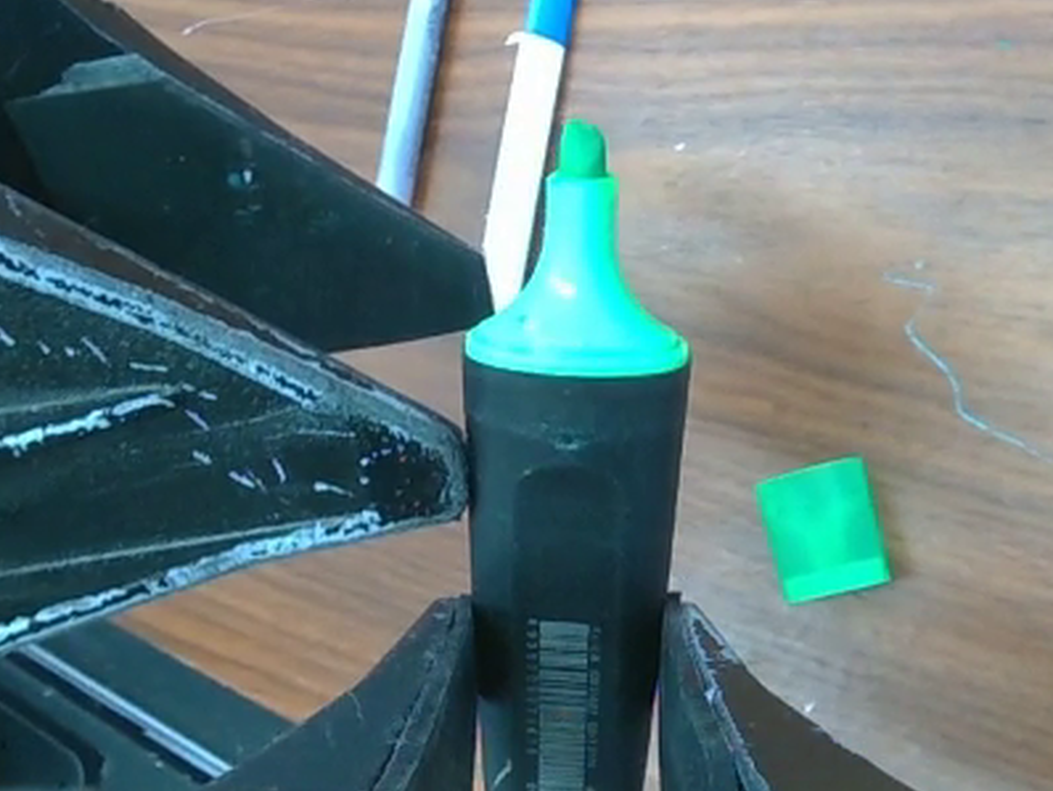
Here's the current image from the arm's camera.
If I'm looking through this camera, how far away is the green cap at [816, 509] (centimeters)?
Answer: 25 cm
